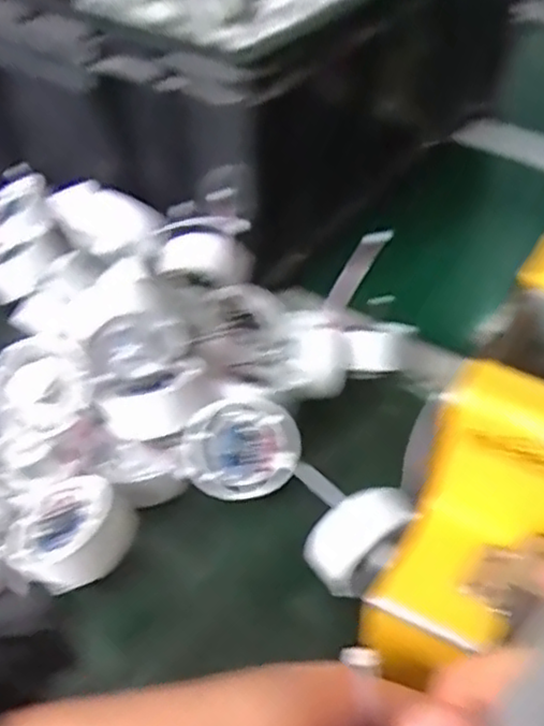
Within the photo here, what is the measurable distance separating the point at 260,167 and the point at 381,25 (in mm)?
149

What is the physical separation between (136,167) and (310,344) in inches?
7.53

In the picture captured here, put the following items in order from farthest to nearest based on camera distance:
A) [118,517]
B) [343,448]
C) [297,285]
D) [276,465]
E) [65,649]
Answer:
[297,285] > [343,448] > [276,465] > [118,517] > [65,649]

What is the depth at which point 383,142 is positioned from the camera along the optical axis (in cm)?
63.7

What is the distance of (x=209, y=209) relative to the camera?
0.52 metres

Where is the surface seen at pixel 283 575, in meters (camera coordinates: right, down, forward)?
(0.006, 0.112, 0.390)

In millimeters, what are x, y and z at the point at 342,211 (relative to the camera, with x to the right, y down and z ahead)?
(58, -119, 633)

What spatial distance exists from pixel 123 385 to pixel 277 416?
8.7 cm

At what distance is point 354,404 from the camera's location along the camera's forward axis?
46.1 cm

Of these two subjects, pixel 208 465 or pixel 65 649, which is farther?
pixel 208 465

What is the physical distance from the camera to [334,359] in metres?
0.46

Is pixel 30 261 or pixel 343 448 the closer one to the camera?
pixel 343 448

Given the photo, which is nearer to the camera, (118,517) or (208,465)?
(118,517)

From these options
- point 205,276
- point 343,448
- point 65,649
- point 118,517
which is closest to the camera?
point 65,649

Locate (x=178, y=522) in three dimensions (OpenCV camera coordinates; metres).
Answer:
(-0.051, 0.088, 0.416)

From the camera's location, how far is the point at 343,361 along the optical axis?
0.46 meters

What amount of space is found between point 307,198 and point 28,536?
0.32 metres

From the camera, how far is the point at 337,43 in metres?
0.51

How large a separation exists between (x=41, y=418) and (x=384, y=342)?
0.20 m

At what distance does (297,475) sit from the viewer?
40.6cm

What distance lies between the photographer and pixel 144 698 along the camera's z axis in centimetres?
25.1

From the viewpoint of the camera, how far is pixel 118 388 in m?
0.43

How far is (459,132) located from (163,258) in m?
0.35
